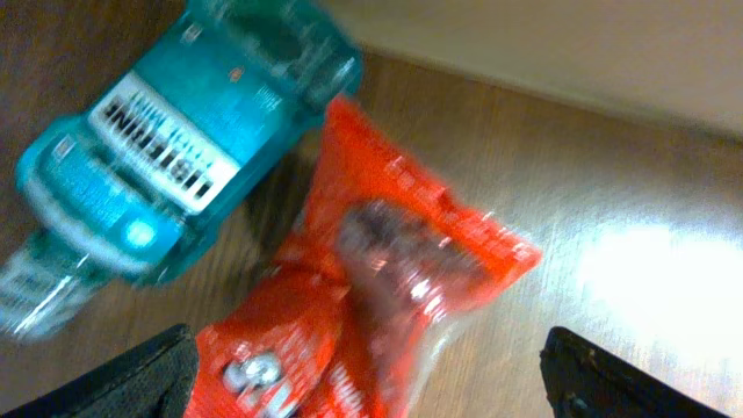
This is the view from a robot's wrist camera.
[request] If this image were projected onto a see-through screen, is the teal Listerine pack on the left or right for viewers behind the screen?
[reply] Right
[request] After flipping this image so left swaps with right, is the teal Listerine pack on the right or left?
[reply] Right
[request] Counting pixel rows from the top of the image, which of the crinkled red packet at 396,260 or the teal Listerine pack has the higher row index?
[reply] The crinkled red packet
